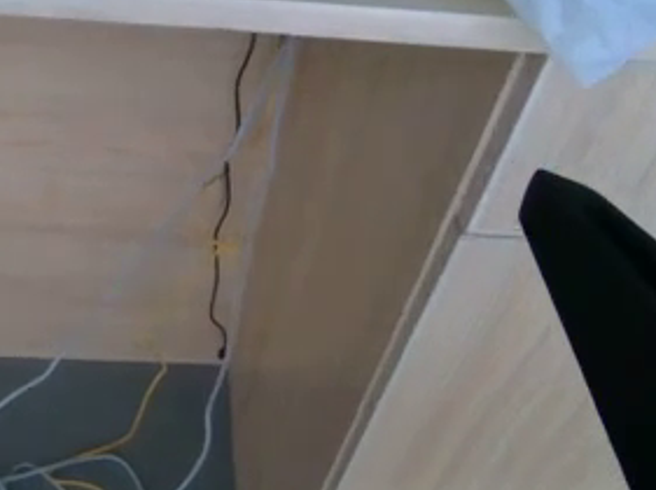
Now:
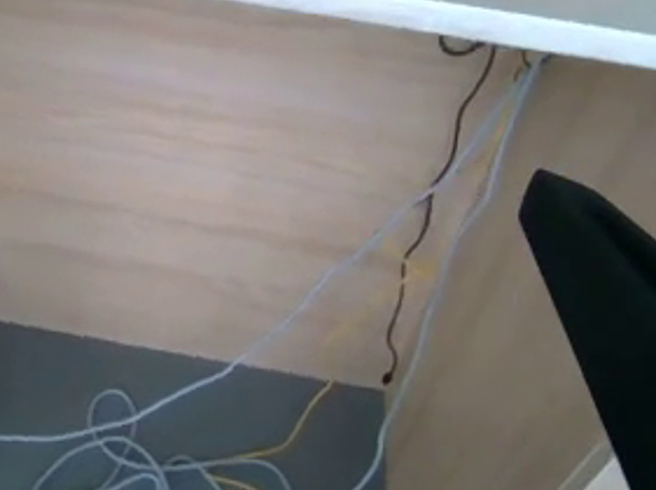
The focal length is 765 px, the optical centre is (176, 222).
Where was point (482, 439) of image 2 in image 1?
[288, 409]
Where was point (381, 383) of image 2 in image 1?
[217, 358]
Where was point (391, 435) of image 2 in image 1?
[223, 409]
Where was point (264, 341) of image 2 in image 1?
[99, 334]
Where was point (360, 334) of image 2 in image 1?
[185, 313]
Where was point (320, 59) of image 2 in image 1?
[89, 44]
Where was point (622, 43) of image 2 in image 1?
[229, 13]
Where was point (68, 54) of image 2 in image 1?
out of view
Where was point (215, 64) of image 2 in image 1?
out of view
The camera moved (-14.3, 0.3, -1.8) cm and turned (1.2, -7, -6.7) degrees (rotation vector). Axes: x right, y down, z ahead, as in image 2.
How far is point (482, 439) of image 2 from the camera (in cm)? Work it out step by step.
Match in image 1: (288, 409)
Lens distortion: small
Without the rotation = (288, 409) rotated by (-1.2, 7, 6.7) degrees = (362, 449)
Parallax in x = 362 - 482 = -120 px
Pixels from centre = 362 - 176 = 186 px
Depth = (focal length × move right - pixels from centre × move ahead) / parallax = (765 × (-14.3) - 186 × (-1.8)) / (-120) = (-10939.5 - (-334.8)) / (-120) = -10604.7 / (-120) = 88.4 cm
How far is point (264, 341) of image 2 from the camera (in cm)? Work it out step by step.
Match in image 1: (99, 334)
Lens distortion: small
Without the rotation = (99, 334) rotated by (-1.2, 7, 6.7) degrees = (179, 345)
Parallax in x = 179 - 264 = -85 px
Pixels from centre = 179 - 176 = 3 px
Depth = (focal length × move right - pixels from centre × move ahead) / parallax = (765 × (-14.3) - 3 × (-1.8)) / (-85) = (-10939.5 - (-5.4)) / (-85) = -10934.1 / (-85) = 128.6 cm
